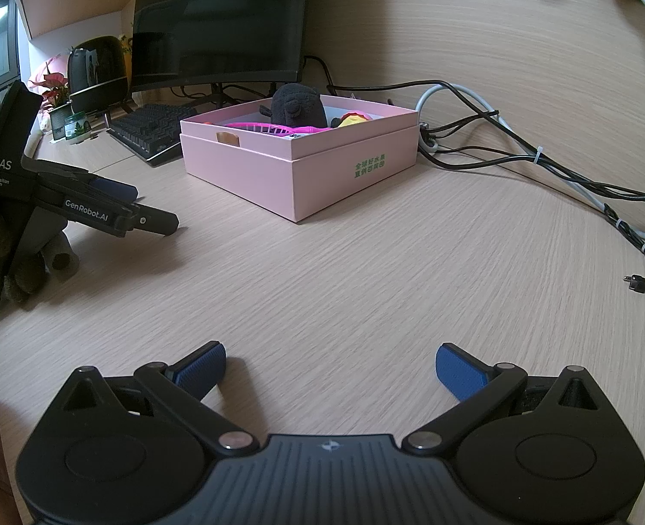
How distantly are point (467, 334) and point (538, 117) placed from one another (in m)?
0.334

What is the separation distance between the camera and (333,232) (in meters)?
0.250

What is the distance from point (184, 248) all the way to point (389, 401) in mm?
188

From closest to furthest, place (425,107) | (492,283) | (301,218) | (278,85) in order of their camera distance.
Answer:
1. (492,283)
2. (301,218)
3. (425,107)
4. (278,85)

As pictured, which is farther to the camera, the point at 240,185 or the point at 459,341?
the point at 240,185

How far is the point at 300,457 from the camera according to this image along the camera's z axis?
5.1cm

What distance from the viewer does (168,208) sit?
29.2 cm

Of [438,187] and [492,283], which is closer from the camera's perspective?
[492,283]

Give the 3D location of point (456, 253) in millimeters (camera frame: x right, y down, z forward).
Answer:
(101, -7, 227)

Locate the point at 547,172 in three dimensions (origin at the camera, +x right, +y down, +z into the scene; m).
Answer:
(0.290, -0.119, 0.328)

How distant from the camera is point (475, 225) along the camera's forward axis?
26.1 cm

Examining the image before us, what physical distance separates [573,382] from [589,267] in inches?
8.74

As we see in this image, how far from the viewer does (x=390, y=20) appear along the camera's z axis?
387 millimetres

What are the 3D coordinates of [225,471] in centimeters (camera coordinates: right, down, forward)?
(-1.8, 3.7, 4.6)

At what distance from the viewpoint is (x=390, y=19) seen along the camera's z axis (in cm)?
38.7

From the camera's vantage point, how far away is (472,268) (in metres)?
0.214

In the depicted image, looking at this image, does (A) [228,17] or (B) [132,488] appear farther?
(A) [228,17]

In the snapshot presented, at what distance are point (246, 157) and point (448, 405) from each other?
243 mm

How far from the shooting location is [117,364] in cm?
14.8

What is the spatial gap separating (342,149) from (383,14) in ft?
1.078

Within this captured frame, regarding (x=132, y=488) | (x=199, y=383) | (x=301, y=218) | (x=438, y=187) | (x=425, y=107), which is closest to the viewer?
(x=132, y=488)

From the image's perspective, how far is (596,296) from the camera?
184mm

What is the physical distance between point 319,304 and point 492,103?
0.371 metres
